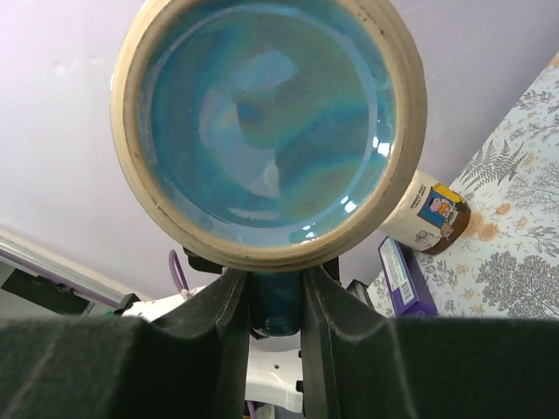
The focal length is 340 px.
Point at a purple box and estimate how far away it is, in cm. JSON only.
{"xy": [410, 294], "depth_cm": 51.1}
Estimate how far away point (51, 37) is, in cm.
59.9
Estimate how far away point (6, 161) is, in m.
0.671
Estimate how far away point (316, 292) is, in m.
0.096
